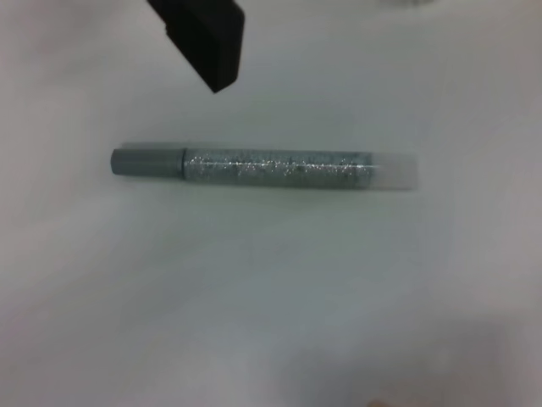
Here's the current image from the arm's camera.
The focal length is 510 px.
The width of the glue at pixel column 262, row 167 is 0.6 inches.
The glue at pixel column 262, row 167 has a depth from the camera of 8.7 inches.
The actual length of the glue at pixel column 262, row 167 is close to 5.3 inches.
